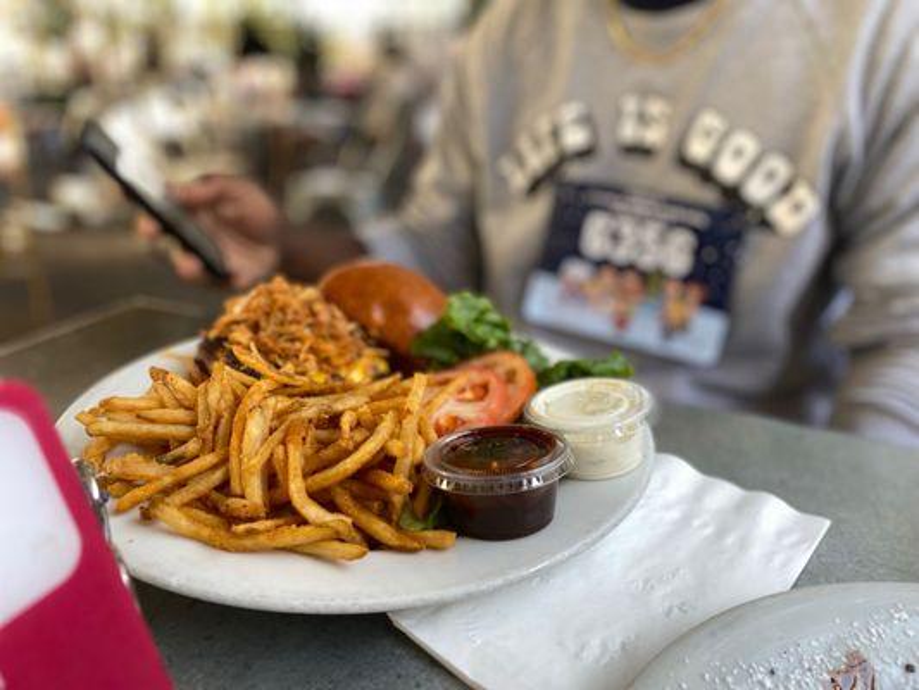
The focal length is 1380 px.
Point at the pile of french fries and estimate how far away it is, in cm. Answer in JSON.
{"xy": [275, 459], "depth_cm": 64.2}
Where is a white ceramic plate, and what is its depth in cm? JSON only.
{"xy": [347, 578], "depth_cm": 60.9}
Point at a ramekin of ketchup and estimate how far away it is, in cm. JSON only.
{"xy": [499, 478], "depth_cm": 64.2}
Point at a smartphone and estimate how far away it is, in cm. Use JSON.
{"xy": [152, 195], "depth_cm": 88.9}
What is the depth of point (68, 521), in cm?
50.2
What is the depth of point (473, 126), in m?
1.210
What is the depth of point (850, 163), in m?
1.019
